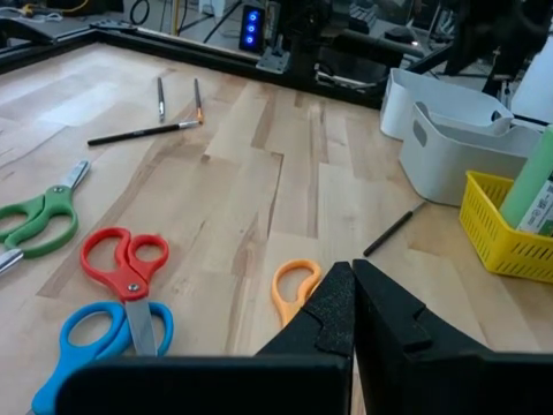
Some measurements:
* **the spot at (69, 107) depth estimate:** 46 centimeters
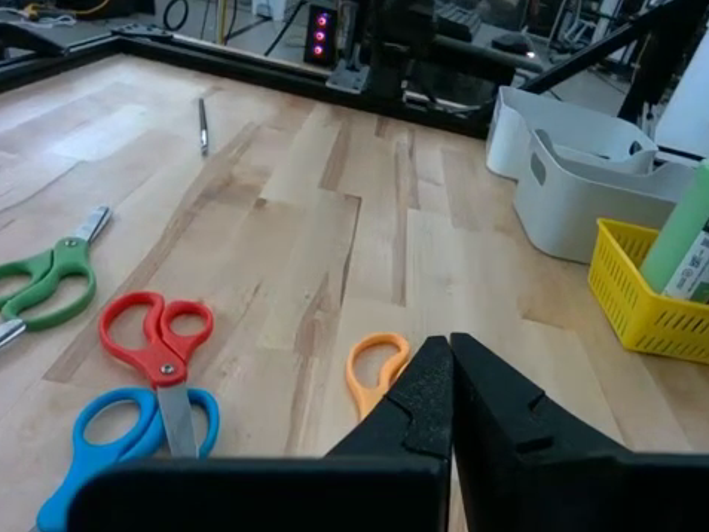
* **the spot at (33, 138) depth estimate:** 44 centimeters
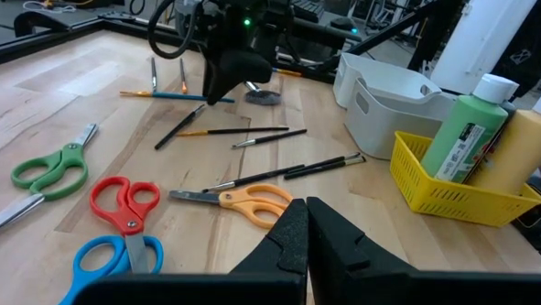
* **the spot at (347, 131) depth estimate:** 51 centimeters
